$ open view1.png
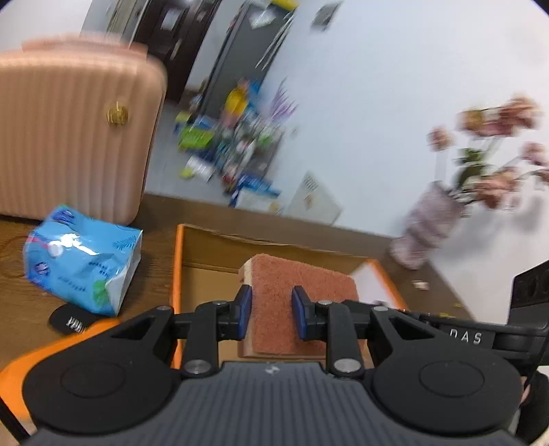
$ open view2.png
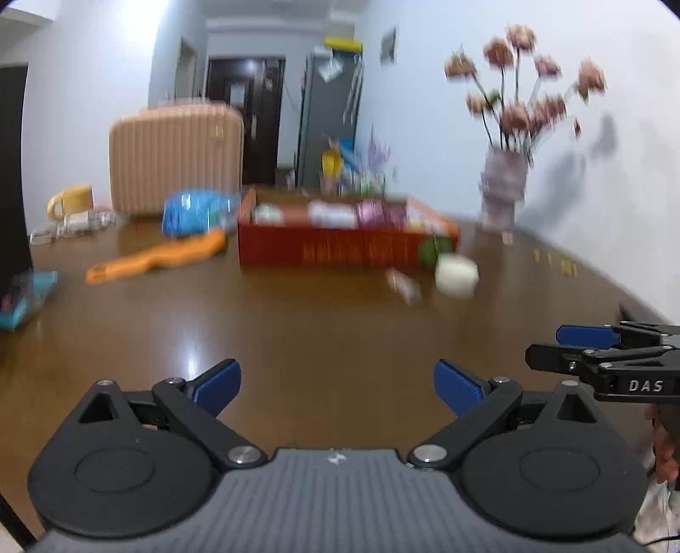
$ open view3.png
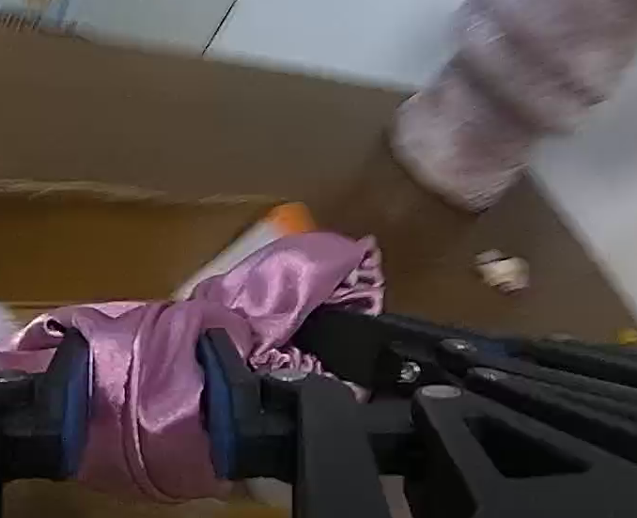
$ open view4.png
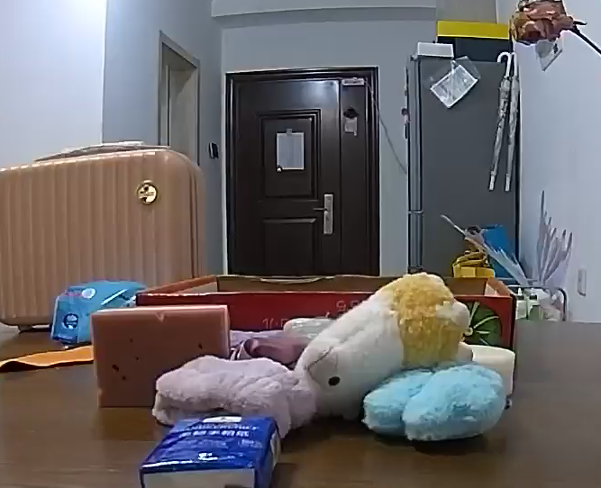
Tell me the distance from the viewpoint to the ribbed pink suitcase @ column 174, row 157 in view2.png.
~21.8 inches

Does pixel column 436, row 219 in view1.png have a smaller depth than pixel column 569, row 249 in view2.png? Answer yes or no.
Yes

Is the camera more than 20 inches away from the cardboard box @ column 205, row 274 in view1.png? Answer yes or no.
No

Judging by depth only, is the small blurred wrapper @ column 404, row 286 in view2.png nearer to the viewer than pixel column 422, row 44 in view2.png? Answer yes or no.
Yes

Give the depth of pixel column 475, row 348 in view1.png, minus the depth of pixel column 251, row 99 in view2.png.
-156.2 inches

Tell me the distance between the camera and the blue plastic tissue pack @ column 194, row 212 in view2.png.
~20.3 inches

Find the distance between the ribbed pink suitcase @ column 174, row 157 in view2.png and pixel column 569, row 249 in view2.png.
~40.8 inches

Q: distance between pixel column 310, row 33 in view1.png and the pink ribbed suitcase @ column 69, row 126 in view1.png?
~90.0 inches

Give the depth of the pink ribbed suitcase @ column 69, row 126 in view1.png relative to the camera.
~7.9 inches

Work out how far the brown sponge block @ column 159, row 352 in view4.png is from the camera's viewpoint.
~18.1 inches

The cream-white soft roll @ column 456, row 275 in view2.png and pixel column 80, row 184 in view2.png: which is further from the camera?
Pixel column 80, row 184 in view2.png

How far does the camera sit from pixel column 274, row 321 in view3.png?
~6.7 inches

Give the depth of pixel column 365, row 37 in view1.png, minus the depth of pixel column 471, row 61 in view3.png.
26.2 inches

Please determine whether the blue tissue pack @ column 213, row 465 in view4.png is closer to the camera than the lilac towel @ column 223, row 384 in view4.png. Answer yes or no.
Yes

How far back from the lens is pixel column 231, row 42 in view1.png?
~84.2 inches

